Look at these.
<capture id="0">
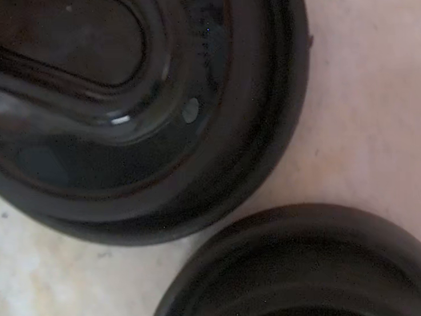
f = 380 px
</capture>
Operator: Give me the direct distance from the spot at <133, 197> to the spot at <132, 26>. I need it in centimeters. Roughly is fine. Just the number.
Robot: 3
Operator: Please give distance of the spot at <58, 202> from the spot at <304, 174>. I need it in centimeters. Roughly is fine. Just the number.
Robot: 6
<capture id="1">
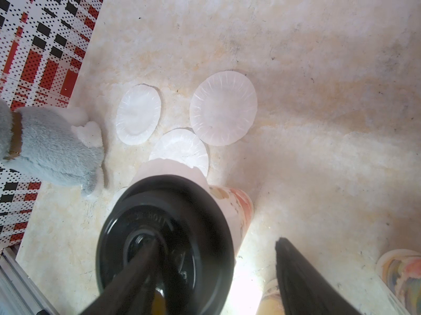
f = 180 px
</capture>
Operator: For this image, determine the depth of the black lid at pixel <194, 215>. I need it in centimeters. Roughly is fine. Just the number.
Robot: 9
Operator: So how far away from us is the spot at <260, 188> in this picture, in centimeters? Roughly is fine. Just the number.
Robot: 26
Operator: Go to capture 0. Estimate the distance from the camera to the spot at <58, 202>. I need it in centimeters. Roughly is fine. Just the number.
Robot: 9
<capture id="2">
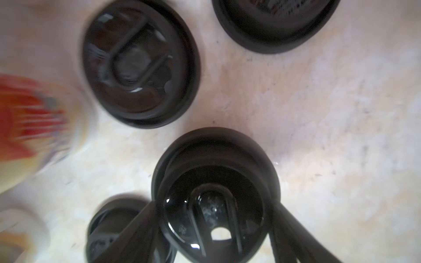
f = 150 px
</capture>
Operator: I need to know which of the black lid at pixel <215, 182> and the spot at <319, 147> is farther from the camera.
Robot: spot at <319, 147>
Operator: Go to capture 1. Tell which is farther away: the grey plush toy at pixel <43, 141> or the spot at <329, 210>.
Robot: grey plush toy at pixel <43, 141>
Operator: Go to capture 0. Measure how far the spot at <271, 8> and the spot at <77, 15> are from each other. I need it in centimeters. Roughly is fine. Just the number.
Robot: 4
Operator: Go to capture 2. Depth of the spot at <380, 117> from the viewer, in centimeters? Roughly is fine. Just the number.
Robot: 12
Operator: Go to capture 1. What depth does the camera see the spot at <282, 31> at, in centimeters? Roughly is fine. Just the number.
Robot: 27
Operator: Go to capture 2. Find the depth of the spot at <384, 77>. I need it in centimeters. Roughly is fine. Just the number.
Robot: 11
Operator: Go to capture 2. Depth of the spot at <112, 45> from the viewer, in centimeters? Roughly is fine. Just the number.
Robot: 10
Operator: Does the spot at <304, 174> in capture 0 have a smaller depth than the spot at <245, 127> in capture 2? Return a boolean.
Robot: True
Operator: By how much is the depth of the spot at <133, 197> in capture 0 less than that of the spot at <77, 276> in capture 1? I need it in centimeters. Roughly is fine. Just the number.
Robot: 29
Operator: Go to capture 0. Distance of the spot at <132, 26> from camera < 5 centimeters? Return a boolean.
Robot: False
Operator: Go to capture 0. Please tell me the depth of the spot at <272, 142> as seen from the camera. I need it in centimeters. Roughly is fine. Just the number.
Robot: 9
